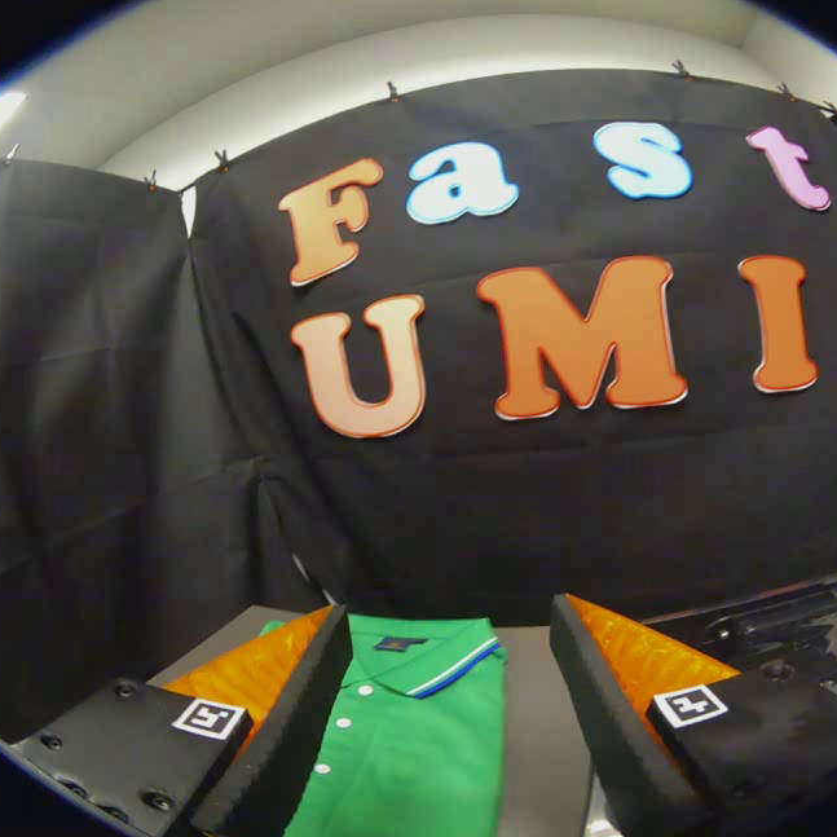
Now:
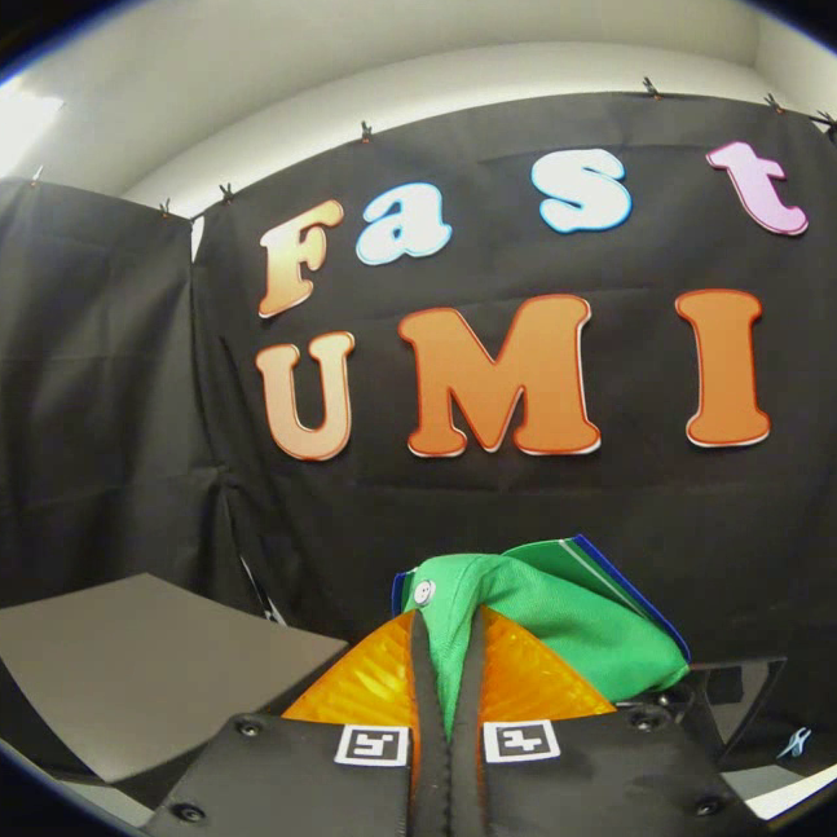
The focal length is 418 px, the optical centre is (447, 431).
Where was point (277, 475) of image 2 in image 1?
[322, 459]
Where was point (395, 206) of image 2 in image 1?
[446, 164]
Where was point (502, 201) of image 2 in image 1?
[566, 165]
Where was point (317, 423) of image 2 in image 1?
[381, 396]
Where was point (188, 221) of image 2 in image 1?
[177, 193]
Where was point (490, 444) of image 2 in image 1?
[584, 401]
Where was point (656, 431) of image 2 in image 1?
[729, 381]
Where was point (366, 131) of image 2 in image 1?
[393, 91]
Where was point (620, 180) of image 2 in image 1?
[678, 153]
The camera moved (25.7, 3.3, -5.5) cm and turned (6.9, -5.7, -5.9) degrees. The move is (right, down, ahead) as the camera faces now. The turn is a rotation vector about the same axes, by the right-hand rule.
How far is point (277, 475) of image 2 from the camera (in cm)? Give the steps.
Match in image 1: (322, 459)
Lens distortion: too large to triangulate
Depth by eye ≈ 103.0 cm
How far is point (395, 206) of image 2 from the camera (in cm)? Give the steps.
Match in image 1: (446, 164)
Lens distortion: too large to triangulate
Depth by eye ≈ 86.3 cm
